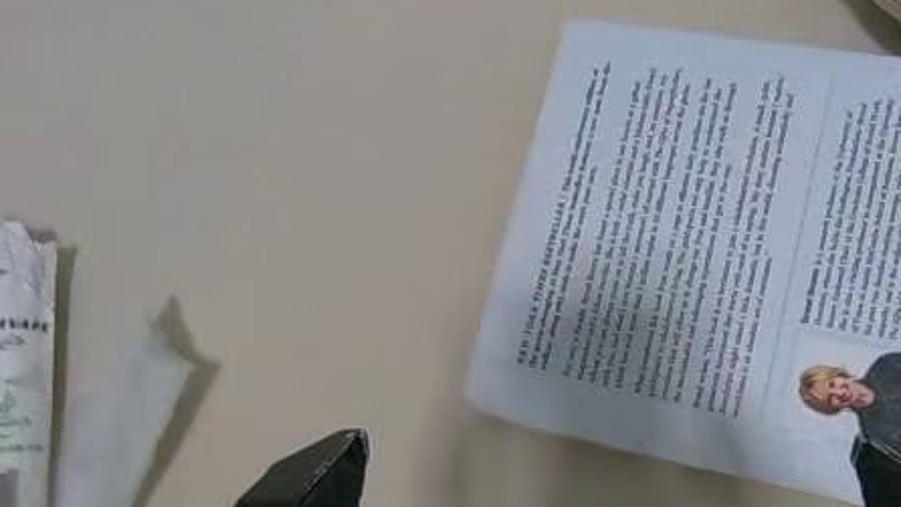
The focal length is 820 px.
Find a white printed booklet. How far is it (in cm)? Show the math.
Pixel: (829, 275)
Opposite edges: (795, 487), (862, 54)
Span in the image = √((862 − 795)² + (487 − 54)²) = 438 px
Actual span ≈ 13.6 cm
Distance from the camera = focal length × actual span / span in the image = 820 × 13.6 / 438 = 25.5 cm
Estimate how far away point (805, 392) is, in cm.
23.4
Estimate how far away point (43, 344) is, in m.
0.272
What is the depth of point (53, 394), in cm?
27.4
